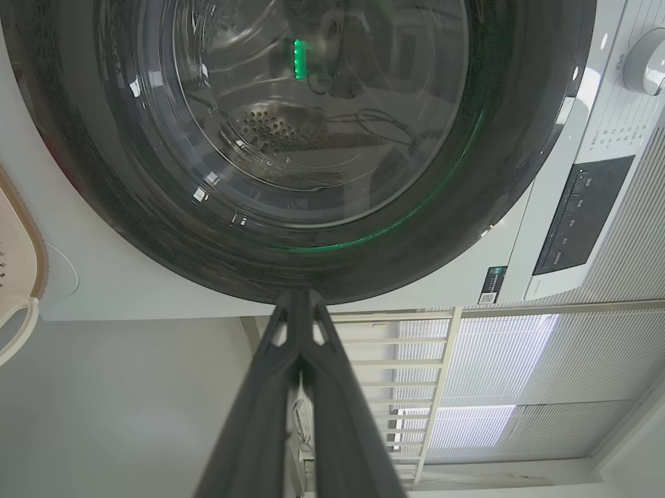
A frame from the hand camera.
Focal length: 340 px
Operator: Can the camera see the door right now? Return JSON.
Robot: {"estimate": true}
